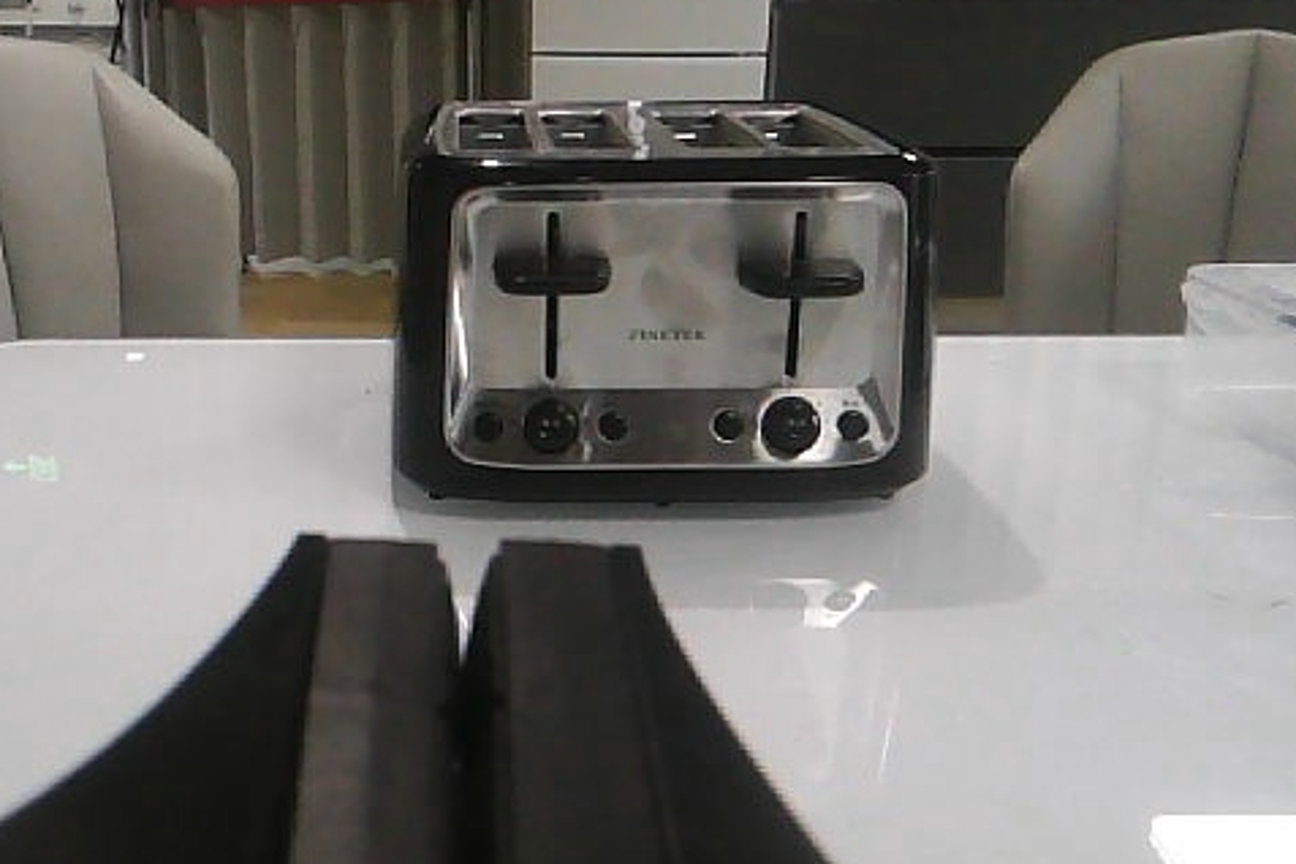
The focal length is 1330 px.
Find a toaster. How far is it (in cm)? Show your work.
Pixel: (669, 300)
Endpoints: (400, 301), (930, 301)
Span in the image = 930 - 400 = 530 px
True span ~ 24.9 cm
Depth = focal length * true span / span in the image = 1330 * 24.9 / 530 = 62.5 cm
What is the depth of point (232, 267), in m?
1.67
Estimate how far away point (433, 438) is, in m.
0.65
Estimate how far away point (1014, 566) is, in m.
0.60
